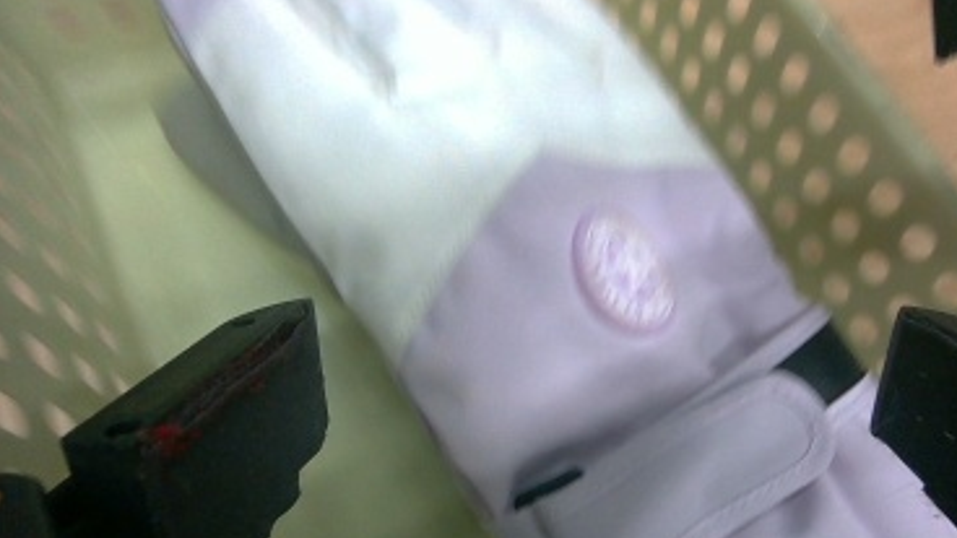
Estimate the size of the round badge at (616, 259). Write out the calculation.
Real size ≈ 2.6 cm
Edge pixels: (602, 215), (640, 328)
Size in the image = √((640 - 602)² + (328 - 215)²) = 119 px
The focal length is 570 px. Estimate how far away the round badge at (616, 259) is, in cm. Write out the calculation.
Depth = focal length × real size / size in the image = 570 × 2.6 / 119 = 12.5 cm
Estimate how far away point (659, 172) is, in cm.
14.2
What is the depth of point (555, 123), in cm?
13.2
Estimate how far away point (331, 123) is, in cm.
12.1
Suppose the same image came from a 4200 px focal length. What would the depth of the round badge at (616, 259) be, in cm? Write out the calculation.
Depth = focal length × real size / size in the image = 4200 × 2.6 / 119 = 91.8 cm
